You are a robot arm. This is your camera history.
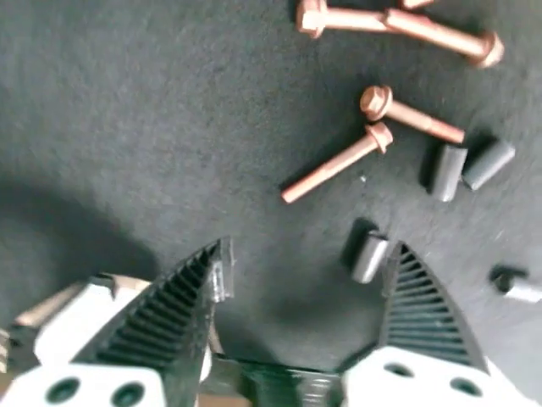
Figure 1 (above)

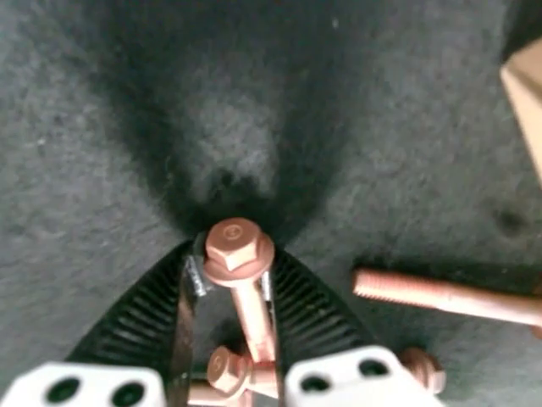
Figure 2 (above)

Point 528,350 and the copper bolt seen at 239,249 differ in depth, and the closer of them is the copper bolt seen at 239,249.
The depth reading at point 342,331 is 9 cm.
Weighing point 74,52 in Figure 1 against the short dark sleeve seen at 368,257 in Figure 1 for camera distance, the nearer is point 74,52 in Figure 1.
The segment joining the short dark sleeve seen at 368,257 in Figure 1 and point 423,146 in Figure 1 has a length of 8 cm.
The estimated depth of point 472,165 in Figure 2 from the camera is 11 cm.
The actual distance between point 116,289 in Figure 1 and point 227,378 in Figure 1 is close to 11 cm.
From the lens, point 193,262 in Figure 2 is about 12 cm away.
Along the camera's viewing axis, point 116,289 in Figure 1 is 25 cm out.
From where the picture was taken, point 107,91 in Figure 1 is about 21 cm away.
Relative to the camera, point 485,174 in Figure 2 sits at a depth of 11 cm.
